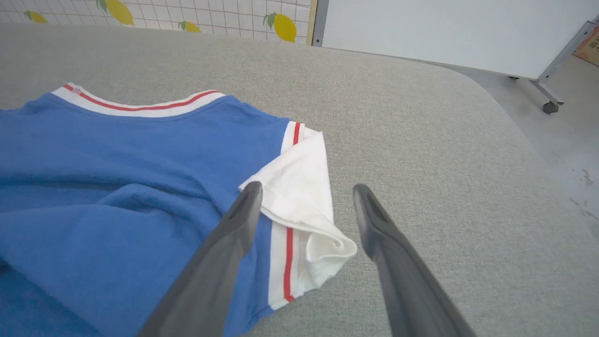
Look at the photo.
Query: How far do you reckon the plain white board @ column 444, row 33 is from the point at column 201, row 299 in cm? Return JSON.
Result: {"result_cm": 124.4}
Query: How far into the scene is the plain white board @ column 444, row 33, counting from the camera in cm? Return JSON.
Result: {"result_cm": 94.5}
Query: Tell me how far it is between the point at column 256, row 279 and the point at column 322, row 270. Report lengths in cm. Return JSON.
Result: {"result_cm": 4.5}
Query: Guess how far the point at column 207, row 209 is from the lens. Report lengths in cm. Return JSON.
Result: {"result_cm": 17.1}
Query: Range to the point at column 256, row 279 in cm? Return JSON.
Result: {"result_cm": 15.5}
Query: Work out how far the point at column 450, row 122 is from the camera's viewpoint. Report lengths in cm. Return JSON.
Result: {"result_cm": 28.9}
